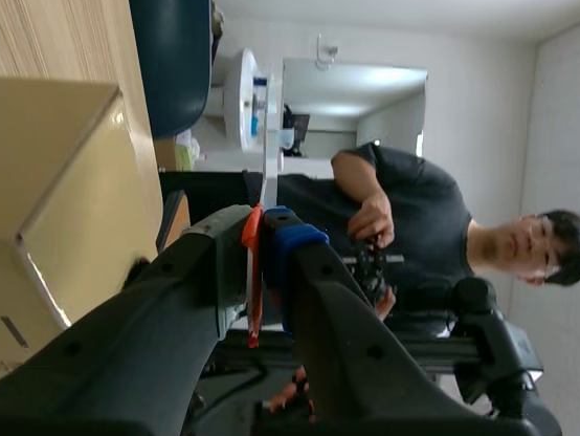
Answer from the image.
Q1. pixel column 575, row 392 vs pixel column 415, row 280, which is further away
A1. pixel column 575, row 392

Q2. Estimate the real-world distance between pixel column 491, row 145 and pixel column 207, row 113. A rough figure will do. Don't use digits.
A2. one hundred seventy-eight centimetres

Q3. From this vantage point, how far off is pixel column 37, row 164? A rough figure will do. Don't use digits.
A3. fourteen centimetres

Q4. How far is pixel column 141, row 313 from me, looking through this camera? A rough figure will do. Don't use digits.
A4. seven centimetres

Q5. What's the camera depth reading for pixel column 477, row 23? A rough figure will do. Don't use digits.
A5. two hundred thirty centimetres

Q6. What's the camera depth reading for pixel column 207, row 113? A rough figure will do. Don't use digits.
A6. two hundred thirty-six centimetres

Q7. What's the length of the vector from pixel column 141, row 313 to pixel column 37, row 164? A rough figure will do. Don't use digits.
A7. ten centimetres

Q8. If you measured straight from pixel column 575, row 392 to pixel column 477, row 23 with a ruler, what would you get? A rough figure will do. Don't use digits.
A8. two hundred eleven centimetres

